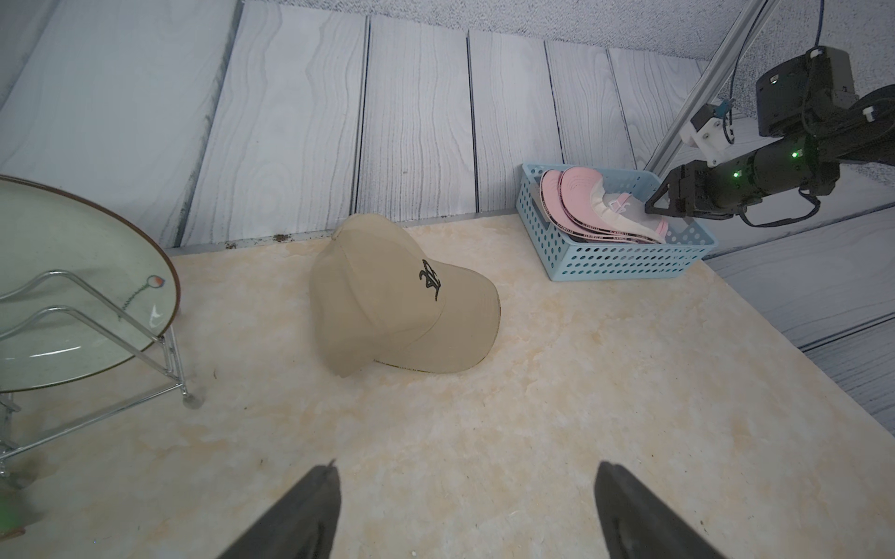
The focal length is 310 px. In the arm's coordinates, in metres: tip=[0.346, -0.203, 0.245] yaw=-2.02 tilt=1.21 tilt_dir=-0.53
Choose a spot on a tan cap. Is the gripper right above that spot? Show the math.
Tan cap: pixel (402, 300)
Where the gripper would land: (403, 553)
Offset right in the picture ≈ -0.028 m
Offset up in the picture ≈ 0.192 m
Picture right, in the arm's axes = (cos(yaw), sin(yaw)) = (cos(-2.02), sin(-2.02)) = (-0.434, -0.901)
Picture up, in the arm's axes = (-sin(yaw), cos(yaw)) = (0.901, -0.434)
Move = offset right · picture right + offset up · picture up = -0.028 · (-0.434, -0.901) + 0.192 · (0.901, -0.434) = (0.185, -0.058) m
New position = tip + move = (0.346, -0.203) + (0.185, -0.058) = (0.531, -0.261) m
Length of the move = √(0.185² + (-0.058)²) = 0.194 m
Lined up (within 0.02 m)? 0.194 ≥ 0.02, so no
